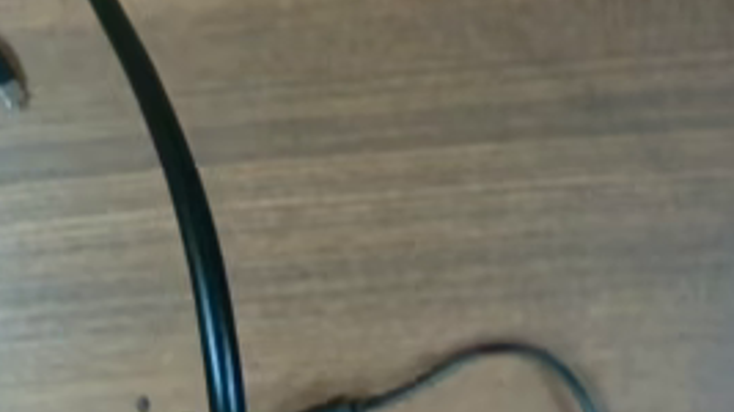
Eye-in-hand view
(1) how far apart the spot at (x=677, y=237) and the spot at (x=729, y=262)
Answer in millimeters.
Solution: 18 mm.
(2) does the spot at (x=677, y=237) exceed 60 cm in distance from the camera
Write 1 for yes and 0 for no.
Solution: 0
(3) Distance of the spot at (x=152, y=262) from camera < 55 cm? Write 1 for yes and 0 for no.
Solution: 1
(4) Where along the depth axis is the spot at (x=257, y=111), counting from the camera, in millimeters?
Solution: 294 mm.
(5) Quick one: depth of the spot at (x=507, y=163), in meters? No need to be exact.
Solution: 0.30 m.
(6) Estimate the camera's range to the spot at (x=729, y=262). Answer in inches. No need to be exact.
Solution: 12 in.
